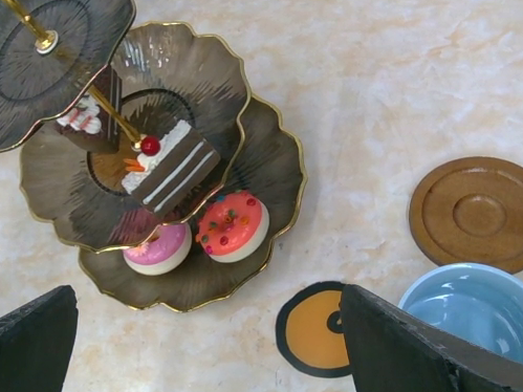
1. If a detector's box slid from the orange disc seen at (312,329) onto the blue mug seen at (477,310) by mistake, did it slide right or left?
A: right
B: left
A
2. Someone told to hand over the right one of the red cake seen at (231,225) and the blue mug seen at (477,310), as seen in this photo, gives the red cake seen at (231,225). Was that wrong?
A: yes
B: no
A
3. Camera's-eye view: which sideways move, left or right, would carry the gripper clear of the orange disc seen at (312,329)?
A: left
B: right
A
